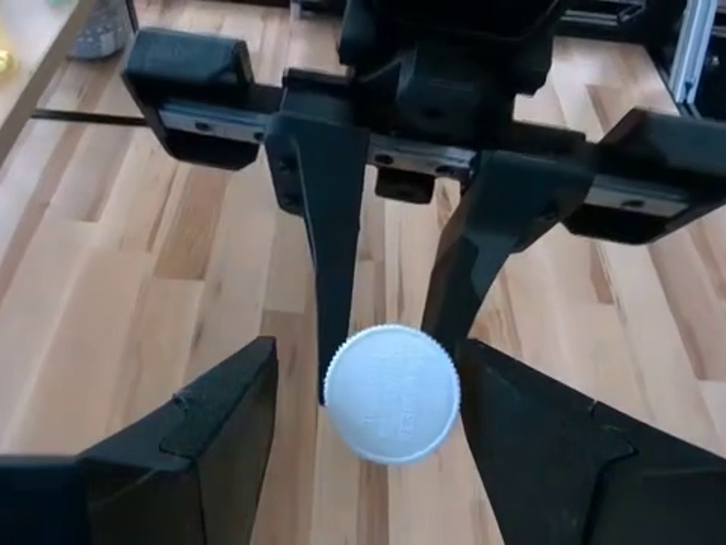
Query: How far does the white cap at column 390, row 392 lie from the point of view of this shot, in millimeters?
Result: Approximately 95 millimeters.
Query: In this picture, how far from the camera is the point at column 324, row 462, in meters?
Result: 0.292 meters, roughly.
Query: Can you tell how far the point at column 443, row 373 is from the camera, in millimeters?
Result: Approximately 97 millimeters.
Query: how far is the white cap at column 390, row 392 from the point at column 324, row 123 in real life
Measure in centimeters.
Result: Somewhere around 8.1 centimeters.
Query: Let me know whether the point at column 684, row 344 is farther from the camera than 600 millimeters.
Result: No.
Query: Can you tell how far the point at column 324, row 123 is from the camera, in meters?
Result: Somewhere near 0.139 meters.
